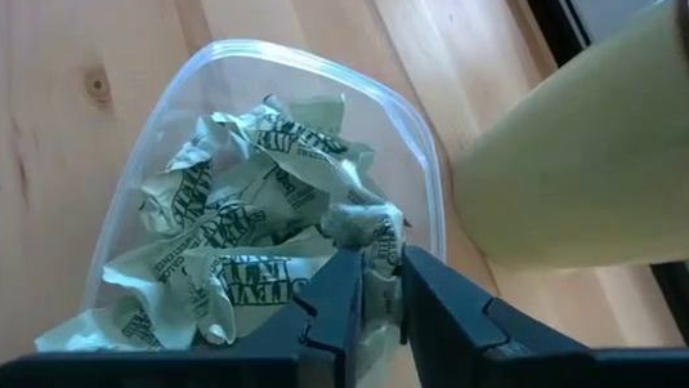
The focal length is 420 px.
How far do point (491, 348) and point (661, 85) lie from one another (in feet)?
0.338

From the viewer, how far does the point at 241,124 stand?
126mm

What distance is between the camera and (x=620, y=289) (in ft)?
0.795

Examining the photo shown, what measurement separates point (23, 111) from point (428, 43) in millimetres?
192

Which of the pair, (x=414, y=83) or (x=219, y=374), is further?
(x=414, y=83)

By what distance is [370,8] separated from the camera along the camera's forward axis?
0.744 ft

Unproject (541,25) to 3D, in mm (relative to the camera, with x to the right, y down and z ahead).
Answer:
(137, -117, 289)

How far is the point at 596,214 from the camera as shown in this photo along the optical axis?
0.145 m

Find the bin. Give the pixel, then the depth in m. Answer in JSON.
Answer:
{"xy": [237, 276], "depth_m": 0.103}

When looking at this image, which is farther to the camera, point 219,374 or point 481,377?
point 481,377

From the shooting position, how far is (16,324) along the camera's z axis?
0.125 m

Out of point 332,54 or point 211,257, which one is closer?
point 211,257

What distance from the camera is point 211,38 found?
182mm

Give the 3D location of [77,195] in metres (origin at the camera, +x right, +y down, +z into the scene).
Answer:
(-0.090, 0.000, 0.142)

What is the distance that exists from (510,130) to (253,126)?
113 mm

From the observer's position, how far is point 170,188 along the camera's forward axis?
4.48 inches

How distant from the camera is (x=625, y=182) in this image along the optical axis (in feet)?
0.430

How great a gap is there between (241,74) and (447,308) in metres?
0.100
